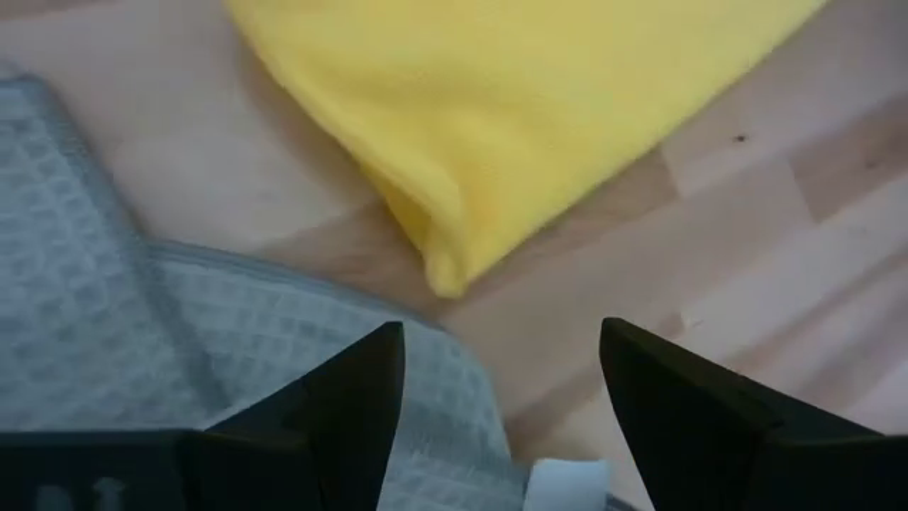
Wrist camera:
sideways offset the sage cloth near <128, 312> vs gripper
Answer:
The sideways correction needed to align the end effector with the sage cloth near <128, 312> is 0.10 metres left.
